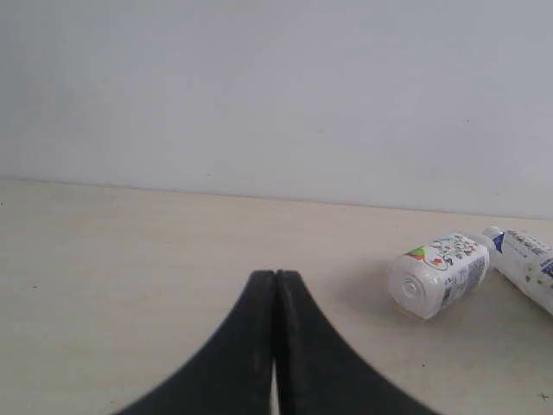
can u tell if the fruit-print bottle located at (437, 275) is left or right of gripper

right

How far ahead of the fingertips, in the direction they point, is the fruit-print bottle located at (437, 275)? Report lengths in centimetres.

29.1 centimetres

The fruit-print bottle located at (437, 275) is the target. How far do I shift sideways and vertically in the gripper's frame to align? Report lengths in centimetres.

17.0 centimetres right / 17.3 centimetres down

